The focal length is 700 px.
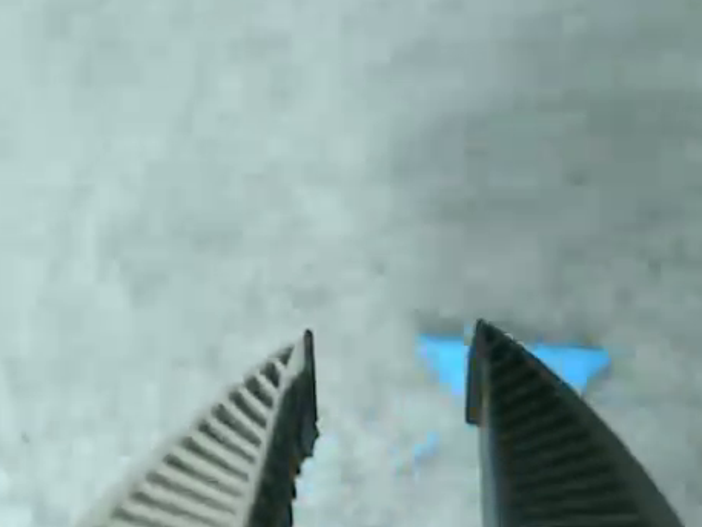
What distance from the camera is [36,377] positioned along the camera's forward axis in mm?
204

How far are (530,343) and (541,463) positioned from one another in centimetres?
8.4

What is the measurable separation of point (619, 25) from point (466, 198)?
0.189 ft

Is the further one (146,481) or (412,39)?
(412,39)

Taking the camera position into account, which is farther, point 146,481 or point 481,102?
point 481,102

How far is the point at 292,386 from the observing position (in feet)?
0.360

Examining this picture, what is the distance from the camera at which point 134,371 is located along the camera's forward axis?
0.653ft

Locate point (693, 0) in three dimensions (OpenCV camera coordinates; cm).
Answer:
(8.6, -6.6, 17.3)

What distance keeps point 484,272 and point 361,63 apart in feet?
0.219

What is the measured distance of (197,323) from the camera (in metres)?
0.197

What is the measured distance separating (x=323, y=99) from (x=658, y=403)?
4.64 inches

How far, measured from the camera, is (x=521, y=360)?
11.5 centimetres

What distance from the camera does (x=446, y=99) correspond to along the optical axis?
0.594ft

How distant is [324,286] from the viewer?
18.9 cm

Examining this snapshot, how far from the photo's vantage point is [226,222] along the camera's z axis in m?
0.199

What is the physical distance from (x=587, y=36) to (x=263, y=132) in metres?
0.090

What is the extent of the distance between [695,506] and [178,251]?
15.1cm

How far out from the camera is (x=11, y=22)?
217 millimetres

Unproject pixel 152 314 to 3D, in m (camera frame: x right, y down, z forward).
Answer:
(-0.056, 0.014, 0.201)

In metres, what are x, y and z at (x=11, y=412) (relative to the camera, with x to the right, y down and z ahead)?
(-0.097, 0.043, 0.205)
